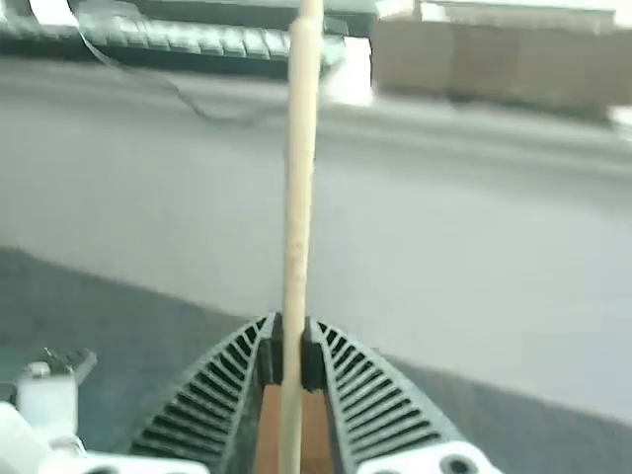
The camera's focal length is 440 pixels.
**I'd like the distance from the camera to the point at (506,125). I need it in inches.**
That's 13.2 in.

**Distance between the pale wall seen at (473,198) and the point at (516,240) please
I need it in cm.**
Close to 5.2 cm.

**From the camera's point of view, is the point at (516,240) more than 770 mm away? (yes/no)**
No.

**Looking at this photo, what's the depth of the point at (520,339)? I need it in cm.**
The point at (520,339) sits about 42.1 cm away.

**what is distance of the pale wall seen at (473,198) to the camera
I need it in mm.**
Maybe 375 mm.

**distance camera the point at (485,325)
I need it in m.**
The depth is 0.427 m.

